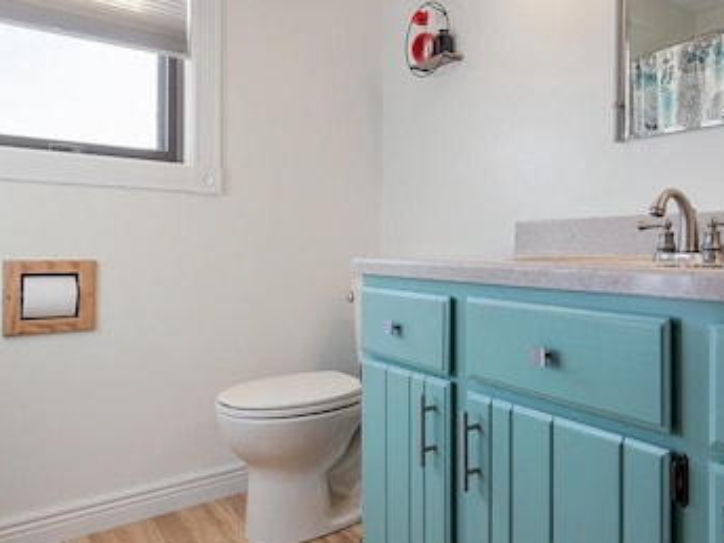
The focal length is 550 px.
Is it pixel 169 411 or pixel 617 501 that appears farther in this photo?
pixel 169 411

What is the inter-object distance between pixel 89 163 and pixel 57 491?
40.1 inches

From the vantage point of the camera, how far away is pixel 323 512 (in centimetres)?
182

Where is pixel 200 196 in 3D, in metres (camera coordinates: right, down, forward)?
(-0.53, -0.27, 2.10)

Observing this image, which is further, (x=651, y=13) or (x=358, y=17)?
(x=358, y=17)

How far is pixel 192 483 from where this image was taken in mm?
2107

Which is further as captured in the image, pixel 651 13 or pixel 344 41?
pixel 344 41

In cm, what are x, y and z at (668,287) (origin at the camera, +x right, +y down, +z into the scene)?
(41, 2, 66)

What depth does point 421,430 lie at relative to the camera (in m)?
1.13

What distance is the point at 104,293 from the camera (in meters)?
1.98

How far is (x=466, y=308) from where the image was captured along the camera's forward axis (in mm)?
1038

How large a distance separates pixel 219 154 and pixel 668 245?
158cm

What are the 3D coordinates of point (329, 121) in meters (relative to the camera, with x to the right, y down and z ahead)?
(-0.10, -0.61, 2.29)

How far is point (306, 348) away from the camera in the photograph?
2264 millimetres

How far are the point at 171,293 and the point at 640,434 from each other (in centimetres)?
169

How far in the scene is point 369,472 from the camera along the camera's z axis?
133 cm

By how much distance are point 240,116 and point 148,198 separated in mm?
431

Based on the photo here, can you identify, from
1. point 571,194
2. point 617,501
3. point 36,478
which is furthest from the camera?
point 36,478

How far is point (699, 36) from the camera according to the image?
1.13 meters

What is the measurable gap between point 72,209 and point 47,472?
2.64ft

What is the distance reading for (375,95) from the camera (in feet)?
7.77

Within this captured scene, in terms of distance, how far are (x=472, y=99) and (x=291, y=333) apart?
112 cm

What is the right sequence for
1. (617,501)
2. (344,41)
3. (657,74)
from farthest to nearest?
(344,41) > (657,74) > (617,501)
